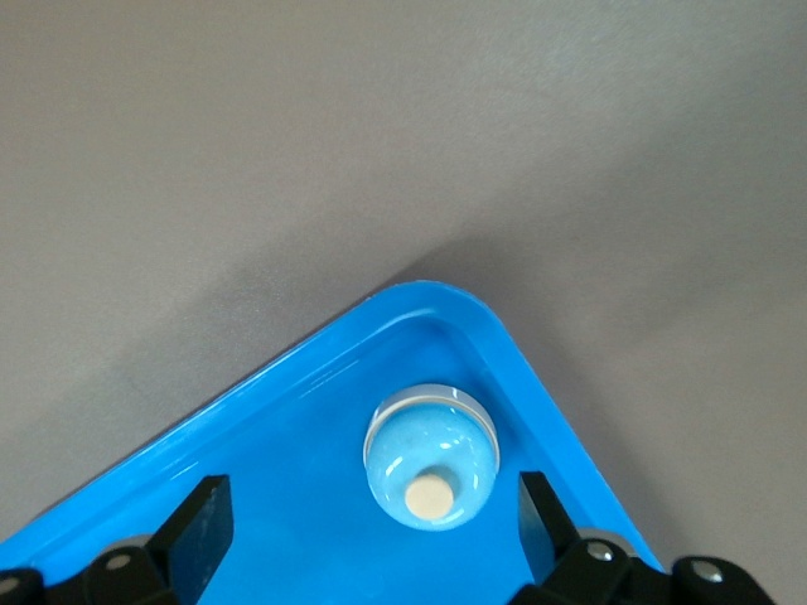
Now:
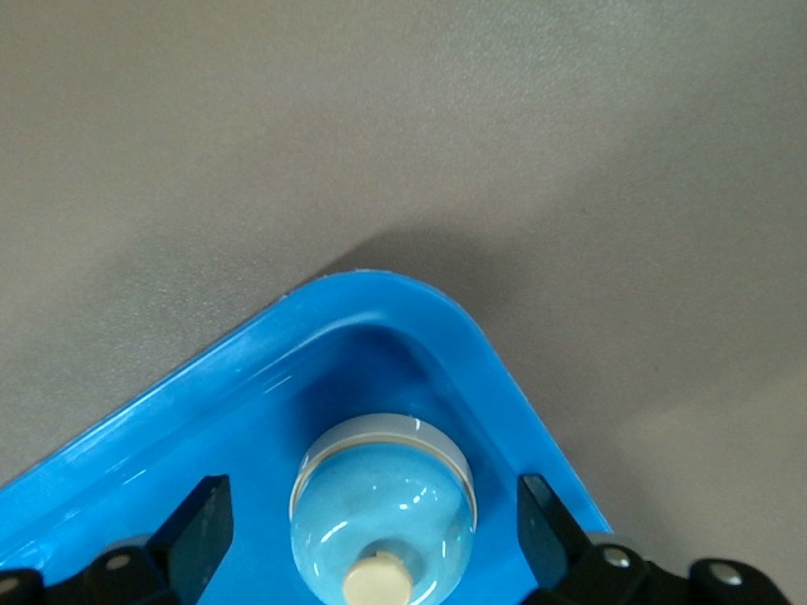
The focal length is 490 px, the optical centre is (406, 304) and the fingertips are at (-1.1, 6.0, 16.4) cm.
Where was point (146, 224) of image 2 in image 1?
[267, 249]
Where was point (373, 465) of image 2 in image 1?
[424, 418]
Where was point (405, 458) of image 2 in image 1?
[447, 414]
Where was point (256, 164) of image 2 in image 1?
[344, 207]
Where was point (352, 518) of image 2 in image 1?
[410, 452]
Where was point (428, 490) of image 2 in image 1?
[463, 436]
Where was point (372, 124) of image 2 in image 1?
[425, 181]
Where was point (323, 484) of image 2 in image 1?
[388, 432]
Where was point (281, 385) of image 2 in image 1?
[358, 362]
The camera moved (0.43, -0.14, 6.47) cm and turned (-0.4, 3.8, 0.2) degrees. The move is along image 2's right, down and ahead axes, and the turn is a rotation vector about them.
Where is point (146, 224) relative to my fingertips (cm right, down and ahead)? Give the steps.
In image 1: (267, 249)
Lens distortion: small
Without the rotation = (267, 249) rotated by (0.4, -3.8, -0.2) degrees = (231, 245)
Disparity in x = 231 − 146 = 85 px
Pixels from centre = 231 − 406 = -175 px
Depth = (focal length × move right − pixels from centre × move ahead) / disparity = (490 × 0.43 − (-175) × 6.47) / 85 = (210.7 − (-1132.25)) / 85 = 1342.95 / 85 = 15.8 cm
Right of the camera = (x − centre x) × depth / focal length = (146 − 406) × 15.8 / 490 = -8.4 cm
Down from the camera = (y − centre y) × depth / focal length = (224 − 304) × 15.8 / 490 = -2.6 cm
From the fingertips = (right, down, depth) − fingertips = (-8.4, -2.6, 15.8) − (-1.1, 6.0, 16.4) = (-7.3, -8.6, -0.6) cm
Between the fingers? no
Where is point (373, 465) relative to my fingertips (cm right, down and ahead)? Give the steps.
In image 1: (424, 418)
Lens distortion: small
Without the rotation = (424, 418) rotated by (0.4, -3.8, -0.2) degrees = (392, 414)
Disparity in y = 414 − 465 = -51 px
Pixels from centre = 414 − 304 = 110 px
Depth = (focal length × move down − pixels from centre × move ahead) / disparity = (490 × (-0.14) − 110 × 6.47) / (-51) = (-68.6 − 711.7) / (-51) = -780.3 / (-51) = 15.3 cm
Right of the camera = (x − centre x) × depth / focal length = (373 − 406) × 15.3 / 490 = -1.0 cm
Down from the camera = (y − centre y) × depth / focal length = (465 − 304) × 15.3 / 490 = 5.0 cm
From the fingertips = (right, down, depth) − fingertips = (-1.0, 5.0, 15.3) − (-1.1, 6.0, 16.4) = (0.1, -1.0, -1.1) cm
Between the fingers? maybe
